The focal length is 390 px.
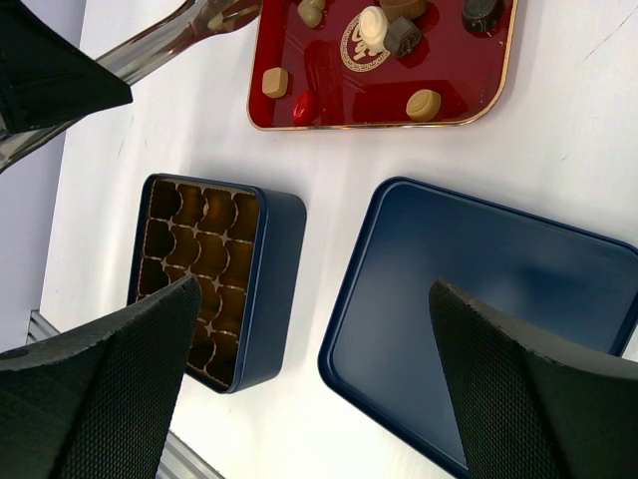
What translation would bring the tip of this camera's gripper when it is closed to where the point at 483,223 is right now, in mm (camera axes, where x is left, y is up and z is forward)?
(-118, 29, 124)

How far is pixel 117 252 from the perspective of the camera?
22.07 inches

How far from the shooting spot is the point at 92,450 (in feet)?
0.259

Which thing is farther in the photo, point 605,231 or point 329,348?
point 329,348

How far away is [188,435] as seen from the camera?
448 millimetres

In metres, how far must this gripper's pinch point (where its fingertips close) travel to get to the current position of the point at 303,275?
0.215

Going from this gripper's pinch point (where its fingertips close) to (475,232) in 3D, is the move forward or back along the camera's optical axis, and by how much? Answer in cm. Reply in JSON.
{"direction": "forward", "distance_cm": 12.7}

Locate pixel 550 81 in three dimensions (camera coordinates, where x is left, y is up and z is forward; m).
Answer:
(-0.152, 0.104, 0.254)

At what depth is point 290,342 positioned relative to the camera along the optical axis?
1.210 ft

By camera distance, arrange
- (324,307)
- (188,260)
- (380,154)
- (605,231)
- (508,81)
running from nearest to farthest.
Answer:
1. (605,231)
2. (508,81)
3. (380,154)
4. (324,307)
5. (188,260)

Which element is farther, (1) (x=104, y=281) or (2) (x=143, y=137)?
(1) (x=104, y=281)

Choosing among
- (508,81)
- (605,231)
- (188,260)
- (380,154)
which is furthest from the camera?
(188,260)

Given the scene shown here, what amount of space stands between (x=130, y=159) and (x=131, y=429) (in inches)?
20.94

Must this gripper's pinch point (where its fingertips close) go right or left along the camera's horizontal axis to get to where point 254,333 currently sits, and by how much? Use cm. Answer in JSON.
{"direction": "left", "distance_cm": 5.3}

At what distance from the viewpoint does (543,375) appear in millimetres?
73

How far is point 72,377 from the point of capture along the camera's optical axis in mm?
72

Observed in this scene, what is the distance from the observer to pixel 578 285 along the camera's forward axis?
239 mm

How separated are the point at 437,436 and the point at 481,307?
21.8 cm

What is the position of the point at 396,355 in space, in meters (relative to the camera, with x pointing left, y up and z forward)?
(-0.060, -0.092, 0.307)

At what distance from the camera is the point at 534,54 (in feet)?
0.854

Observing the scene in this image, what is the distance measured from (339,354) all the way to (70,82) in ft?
0.909

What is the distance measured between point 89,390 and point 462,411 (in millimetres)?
97

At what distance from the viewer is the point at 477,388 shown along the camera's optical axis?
103 millimetres

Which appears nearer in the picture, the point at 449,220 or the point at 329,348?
the point at 449,220

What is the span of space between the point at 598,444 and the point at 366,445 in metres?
0.291

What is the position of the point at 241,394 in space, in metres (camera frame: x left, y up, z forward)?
(0.081, -0.161, 0.403)

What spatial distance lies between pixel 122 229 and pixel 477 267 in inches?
19.06
